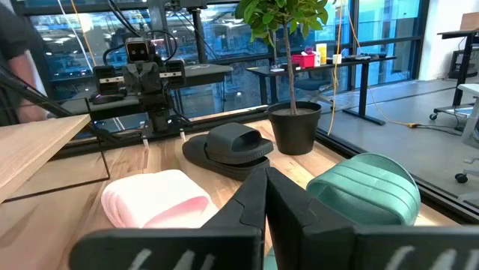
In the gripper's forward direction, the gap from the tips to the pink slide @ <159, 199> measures 0.143m.
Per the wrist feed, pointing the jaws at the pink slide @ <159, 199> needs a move down.
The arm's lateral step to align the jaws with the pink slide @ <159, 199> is 0.111m to the left.
